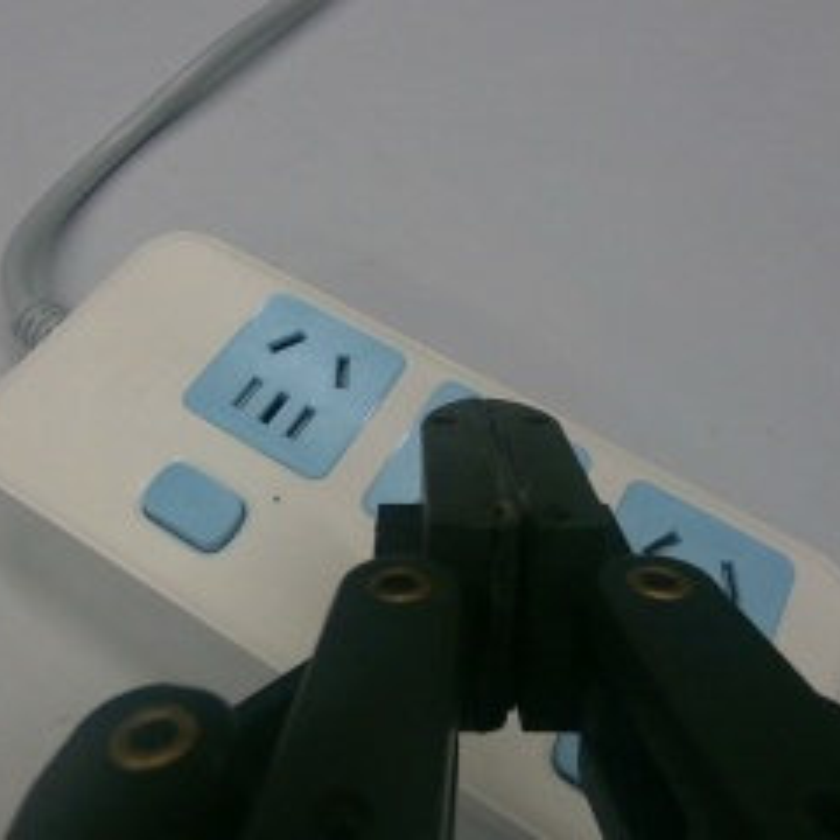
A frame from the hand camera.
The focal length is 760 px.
How much is the width of the blue switch button located at (190, 505)?
=> 1.2 cm
What is the maximum extent of the blue switch button located at (190, 505)?
=> 1.9 cm
Tell me the distance from the viewpoint to the power strip located at (197, 428).
=> 14.7 cm
